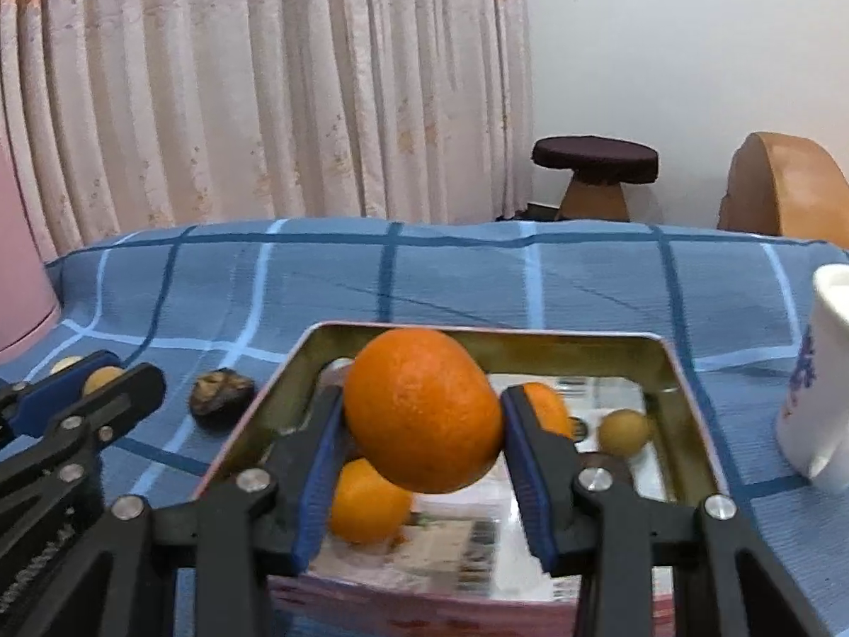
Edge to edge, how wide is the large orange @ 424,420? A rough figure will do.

0.04 m

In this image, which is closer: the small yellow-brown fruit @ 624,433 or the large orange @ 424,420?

The large orange

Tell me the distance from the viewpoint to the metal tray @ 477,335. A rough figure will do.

0.23 m

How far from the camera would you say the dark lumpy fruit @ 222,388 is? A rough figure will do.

0.23 m

